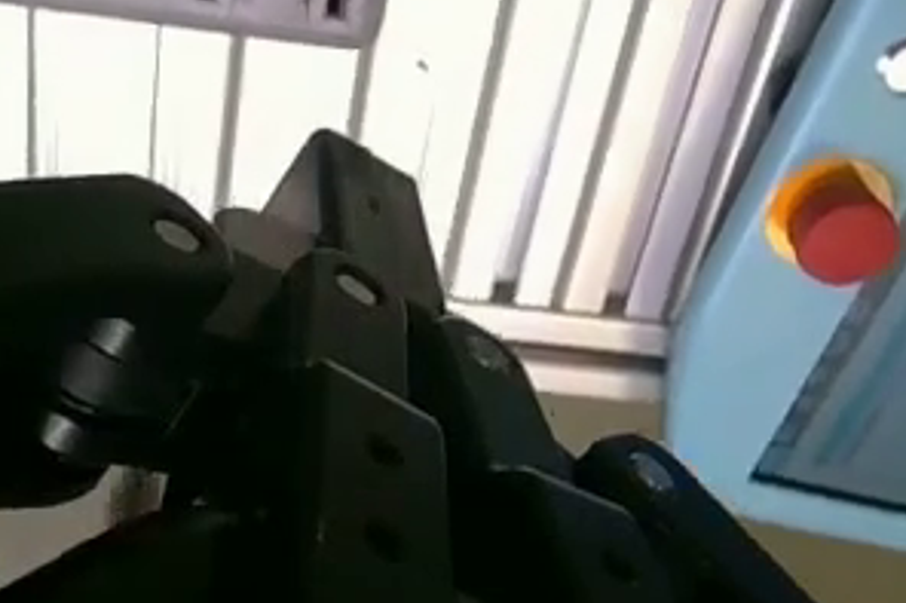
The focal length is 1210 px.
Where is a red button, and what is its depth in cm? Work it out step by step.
Position in the image: (840, 221)
Edges: (804, 197), (880, 273)
Span in pixels = sqrt((880 - 804)**2 + (273 - 197)**2) = 107 px
True span ~ 3.1 cm
Depth = focal length * true span / span in pixels = 1210 * 3.1 / 107 = 35.1 cm
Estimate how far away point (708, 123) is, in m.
0.383
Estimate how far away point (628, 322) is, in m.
0.422
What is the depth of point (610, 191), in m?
0.396
